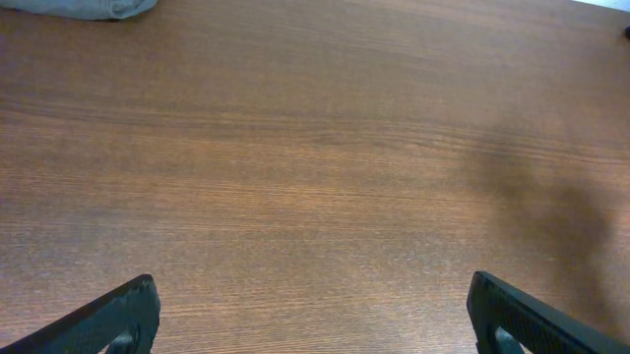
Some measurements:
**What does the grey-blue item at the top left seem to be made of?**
It seems to be made of fabric.

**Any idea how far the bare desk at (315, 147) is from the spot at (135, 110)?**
190 mm

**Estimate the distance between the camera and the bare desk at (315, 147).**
352 mm

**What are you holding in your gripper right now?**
The gripper isn't holding anything; its two fingers are apart with nothing between them.

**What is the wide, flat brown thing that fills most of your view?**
It is a tabletop.

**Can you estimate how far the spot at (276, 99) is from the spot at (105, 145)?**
179 mm

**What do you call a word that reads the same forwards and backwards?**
A palindrome

